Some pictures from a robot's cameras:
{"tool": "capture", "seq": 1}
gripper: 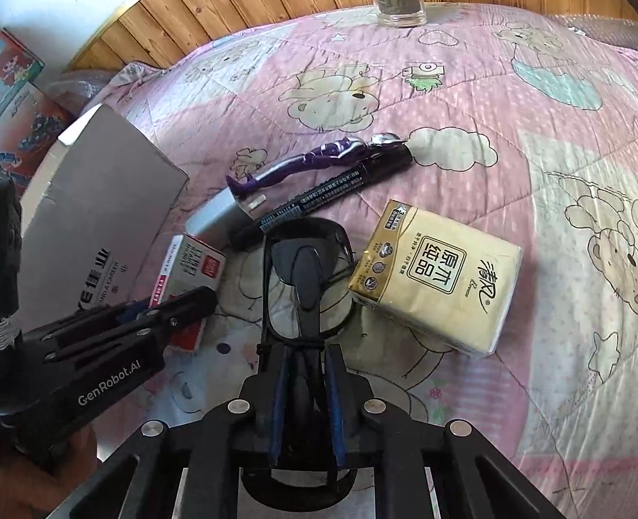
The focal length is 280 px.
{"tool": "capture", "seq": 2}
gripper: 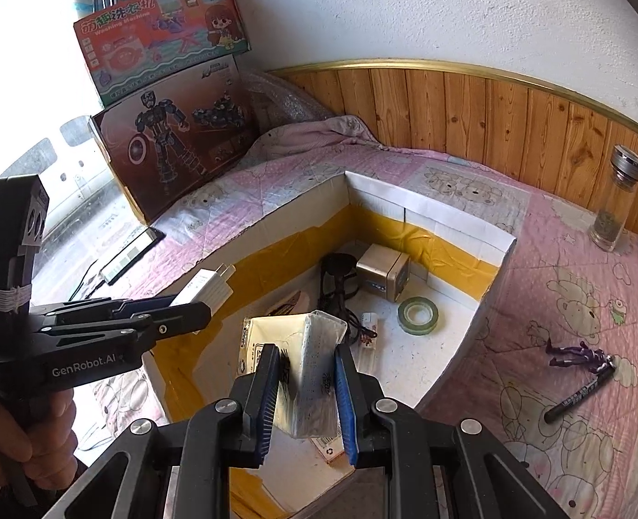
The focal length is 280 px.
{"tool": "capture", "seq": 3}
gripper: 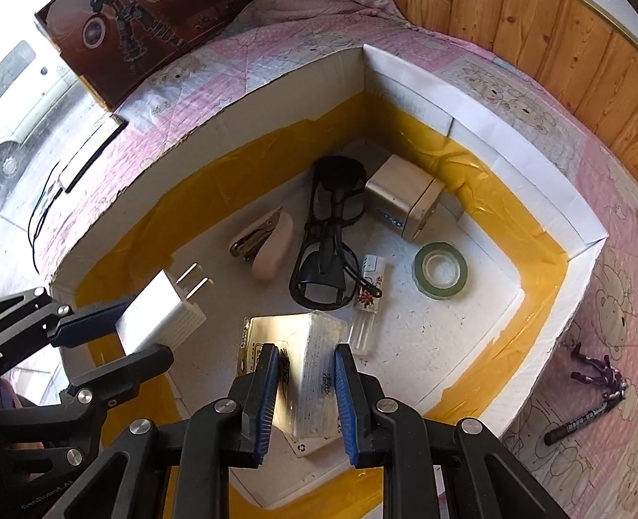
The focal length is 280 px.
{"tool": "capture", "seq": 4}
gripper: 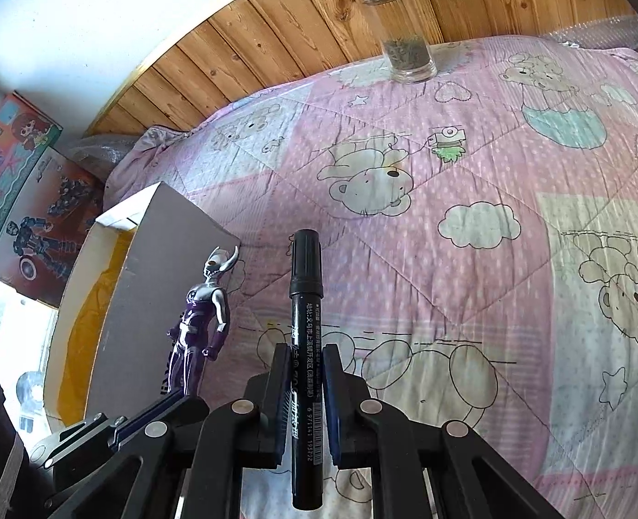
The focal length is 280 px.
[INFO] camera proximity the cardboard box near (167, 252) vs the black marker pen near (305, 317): the black marker pen
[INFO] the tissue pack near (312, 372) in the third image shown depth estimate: 4.2 inches
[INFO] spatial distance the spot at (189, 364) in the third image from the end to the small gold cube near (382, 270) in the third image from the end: 9.8 inches
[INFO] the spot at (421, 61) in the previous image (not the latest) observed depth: 13.6 inches
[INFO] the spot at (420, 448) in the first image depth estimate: 2.3 inches
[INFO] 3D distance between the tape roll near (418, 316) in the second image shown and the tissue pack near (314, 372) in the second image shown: 9.1 inches
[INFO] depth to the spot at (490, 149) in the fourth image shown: 8.7 inches
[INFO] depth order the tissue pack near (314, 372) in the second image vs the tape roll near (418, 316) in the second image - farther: the tape roll
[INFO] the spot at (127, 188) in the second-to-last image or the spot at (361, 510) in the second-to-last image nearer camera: the spot at (361, 510) in the second-to-last image
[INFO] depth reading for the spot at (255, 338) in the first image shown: 6.4 inches
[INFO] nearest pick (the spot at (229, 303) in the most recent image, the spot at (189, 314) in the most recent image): the spot at (189, 314) in the most recent image
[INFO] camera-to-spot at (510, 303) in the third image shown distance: 8.1 inches
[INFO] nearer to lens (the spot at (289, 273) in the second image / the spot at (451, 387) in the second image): the spot at (451, 387) in the second image
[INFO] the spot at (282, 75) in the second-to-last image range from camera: 6.4 inches
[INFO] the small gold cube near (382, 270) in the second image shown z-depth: 12.3 inches
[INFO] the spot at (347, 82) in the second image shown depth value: 24.2 inches
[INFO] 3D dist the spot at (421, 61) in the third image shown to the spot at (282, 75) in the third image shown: 12.7 inches
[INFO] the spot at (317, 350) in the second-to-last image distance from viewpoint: 4.3 inches
